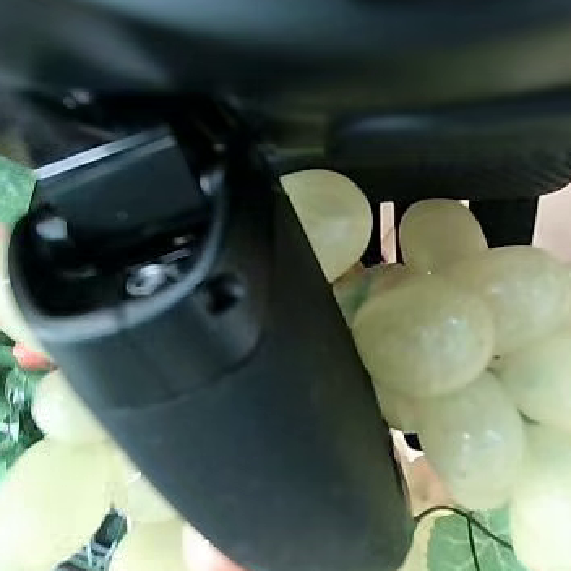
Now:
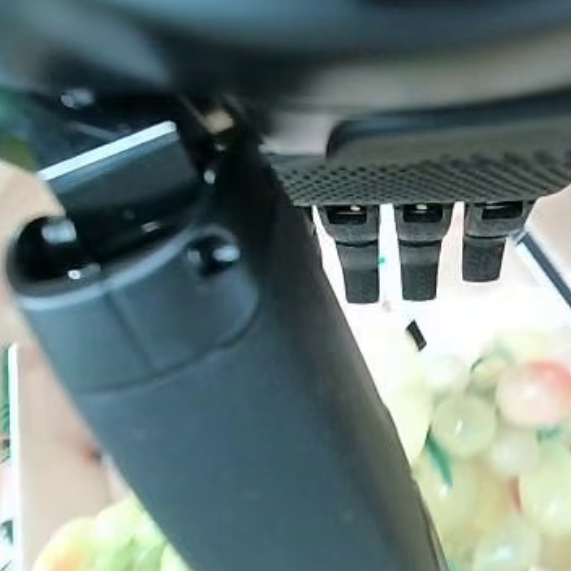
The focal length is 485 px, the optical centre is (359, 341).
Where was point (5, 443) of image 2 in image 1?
hidden
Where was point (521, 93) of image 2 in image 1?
on the gripper
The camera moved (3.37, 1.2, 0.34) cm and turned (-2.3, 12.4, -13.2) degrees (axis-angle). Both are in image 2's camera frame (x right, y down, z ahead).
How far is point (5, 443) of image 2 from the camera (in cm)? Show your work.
Match in image 1: hidden, so can't triangulate
Depth by eye ~ 32.7 cm
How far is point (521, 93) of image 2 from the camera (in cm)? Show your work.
Match in image 1: it moves with the camera, so can't triangulate
Depth by eye ~ 4.7 cm
